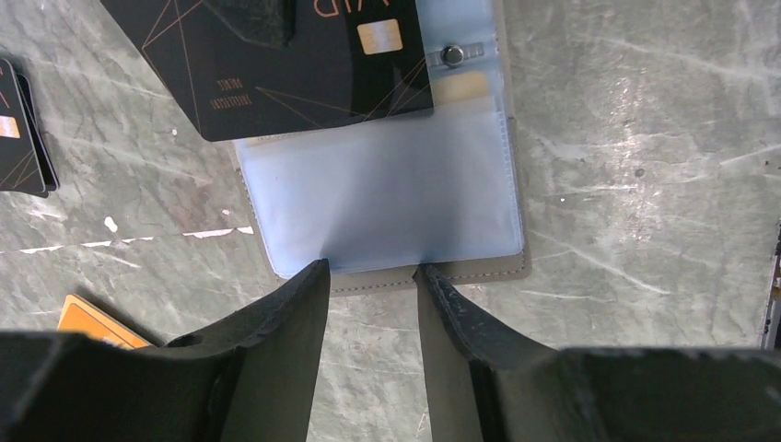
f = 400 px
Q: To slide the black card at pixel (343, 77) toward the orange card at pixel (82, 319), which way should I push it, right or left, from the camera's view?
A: left
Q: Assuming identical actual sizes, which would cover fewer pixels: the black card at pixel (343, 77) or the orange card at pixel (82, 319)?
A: the orange card
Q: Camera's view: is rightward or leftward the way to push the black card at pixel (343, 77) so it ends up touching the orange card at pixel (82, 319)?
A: leftward
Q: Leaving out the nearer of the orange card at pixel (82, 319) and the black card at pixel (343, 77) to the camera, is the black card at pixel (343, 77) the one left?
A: no
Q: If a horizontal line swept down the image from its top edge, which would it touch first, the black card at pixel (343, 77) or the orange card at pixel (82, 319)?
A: the black card
